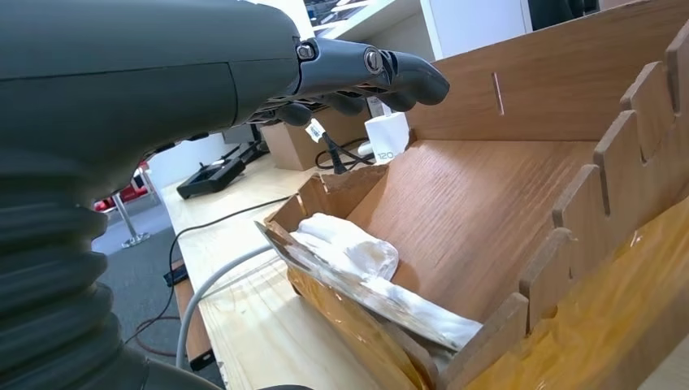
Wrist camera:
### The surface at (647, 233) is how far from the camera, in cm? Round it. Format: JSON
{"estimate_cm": 13}

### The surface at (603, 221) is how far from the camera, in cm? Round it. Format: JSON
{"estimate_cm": 12}

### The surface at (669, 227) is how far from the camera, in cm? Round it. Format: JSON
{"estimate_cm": 13}

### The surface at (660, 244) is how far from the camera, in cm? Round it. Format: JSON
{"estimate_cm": 13}

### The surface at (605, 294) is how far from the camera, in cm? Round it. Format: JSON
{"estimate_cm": 12}

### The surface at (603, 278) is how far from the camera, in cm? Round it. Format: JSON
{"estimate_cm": 12}

